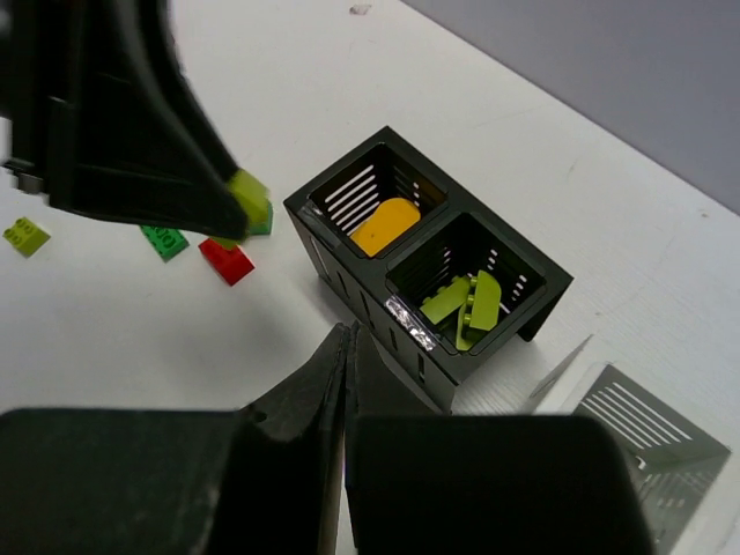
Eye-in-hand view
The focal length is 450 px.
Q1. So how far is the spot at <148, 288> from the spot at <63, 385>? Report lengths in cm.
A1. approx. 12.3 cm

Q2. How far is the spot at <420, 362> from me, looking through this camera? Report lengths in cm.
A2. approx. 31.9 cm

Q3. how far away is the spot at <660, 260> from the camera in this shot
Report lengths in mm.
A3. approx. 429 mm

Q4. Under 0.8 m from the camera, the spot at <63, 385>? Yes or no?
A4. yes

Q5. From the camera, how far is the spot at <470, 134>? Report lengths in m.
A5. approx. 0.519 m

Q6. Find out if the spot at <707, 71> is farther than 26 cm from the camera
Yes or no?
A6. yes

